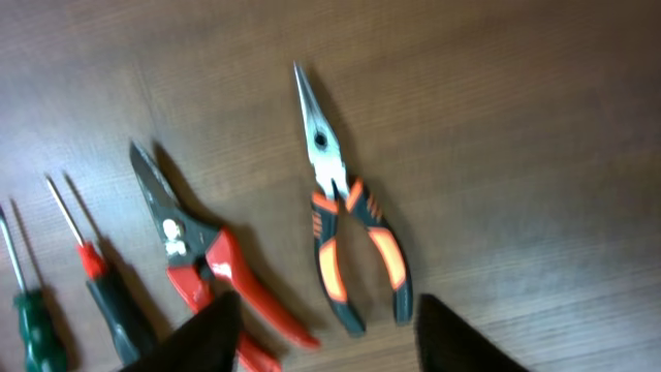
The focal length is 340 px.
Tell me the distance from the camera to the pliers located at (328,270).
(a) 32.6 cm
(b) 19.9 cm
b
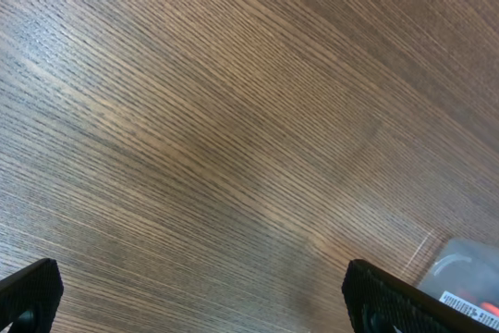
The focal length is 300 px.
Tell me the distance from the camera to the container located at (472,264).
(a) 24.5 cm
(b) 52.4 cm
a
